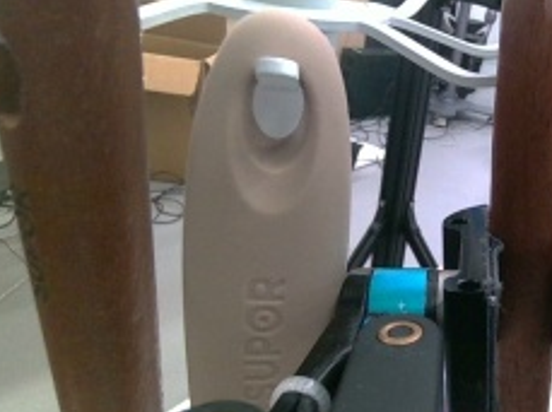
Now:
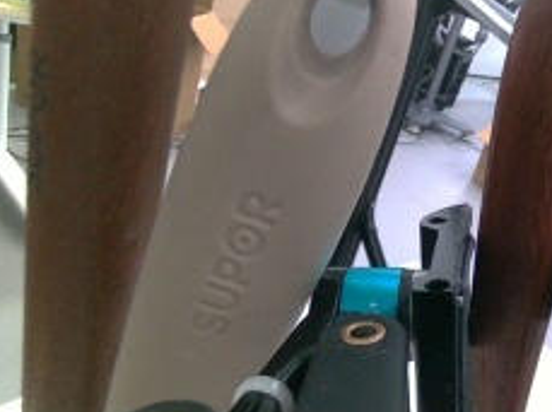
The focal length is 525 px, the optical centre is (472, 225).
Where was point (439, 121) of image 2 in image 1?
[464, 109]
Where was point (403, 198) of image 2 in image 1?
[442, 192]
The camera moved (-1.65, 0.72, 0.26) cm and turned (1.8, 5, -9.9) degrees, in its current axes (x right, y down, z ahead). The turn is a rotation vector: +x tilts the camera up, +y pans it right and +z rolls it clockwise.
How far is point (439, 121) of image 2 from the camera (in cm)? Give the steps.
Same point in image 1: (464, 109)
Lens distortion: small
With the camera's turn undone = (464, 109) rotated by (-1.8, -5, 9.9) degrees = (437, 122)
Shift in x = 437 - 439 = -2 px, too small to triangulate
Depth: about 387.3 cm
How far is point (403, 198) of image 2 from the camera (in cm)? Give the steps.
Same point in image 1: (442, 192)
Lens distortion: small
With the camera's turn undone = (442, 192) rotated by (-1.8, -5, 9.9) degrees = (401, 200)
Shift in x = 401 - 403 = -2 px, too small to triangulate
Depth: about 257.7 cm
